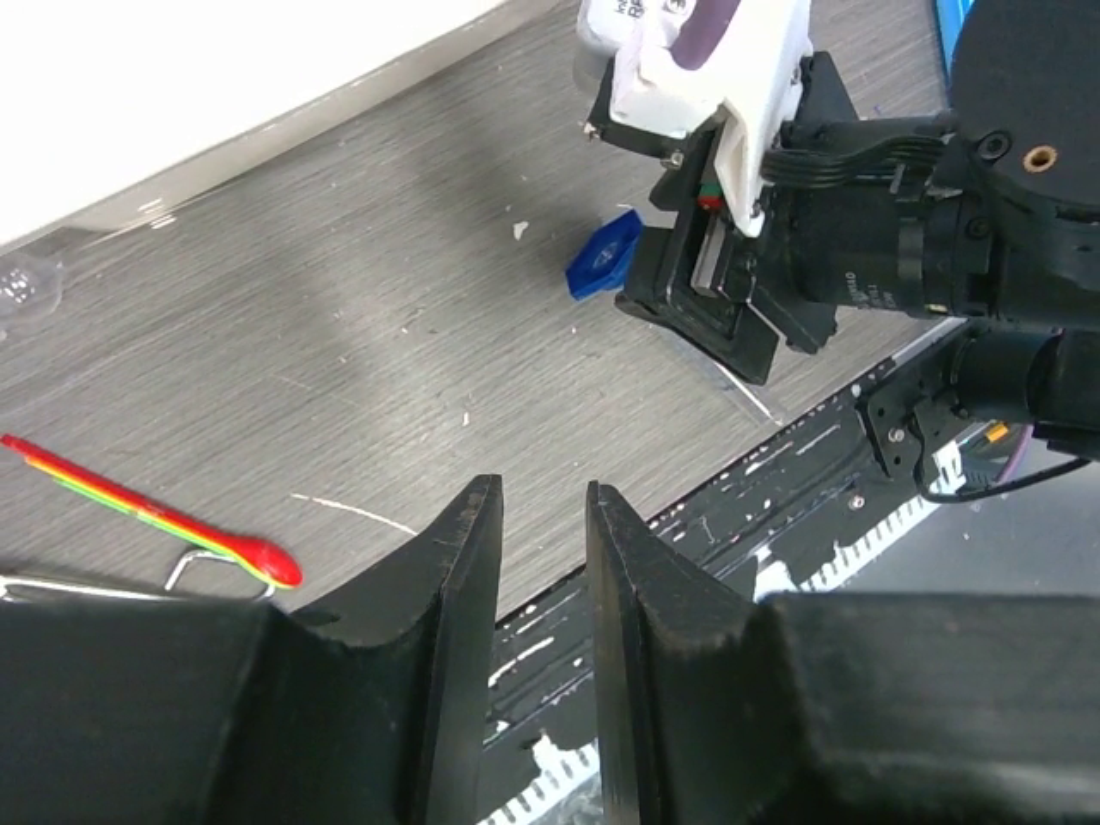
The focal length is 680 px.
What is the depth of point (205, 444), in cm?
32.6
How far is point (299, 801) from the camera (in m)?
0.04
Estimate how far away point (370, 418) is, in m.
0.35
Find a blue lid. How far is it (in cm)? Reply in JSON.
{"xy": [602, 267], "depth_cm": 35.4}
